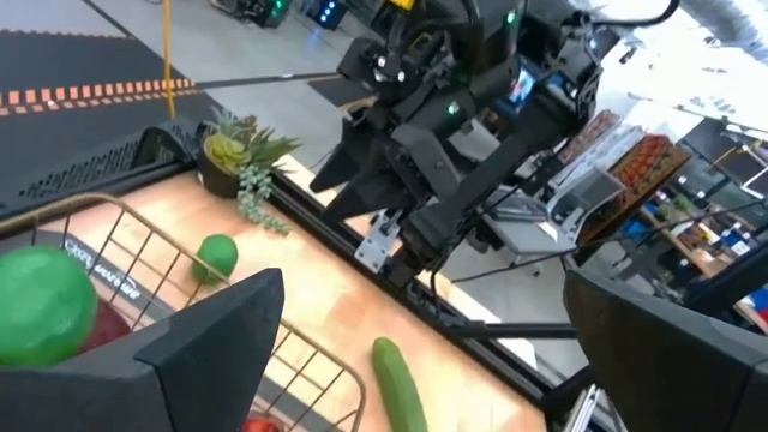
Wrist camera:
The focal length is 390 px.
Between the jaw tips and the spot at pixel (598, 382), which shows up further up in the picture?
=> the jaw tips
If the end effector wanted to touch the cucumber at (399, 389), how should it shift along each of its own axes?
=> 0.1 inches to the right / 12.0 inches down / 11.1 inches forward
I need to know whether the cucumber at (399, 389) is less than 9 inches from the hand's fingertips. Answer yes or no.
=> no
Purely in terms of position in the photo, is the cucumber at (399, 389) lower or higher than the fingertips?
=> lower
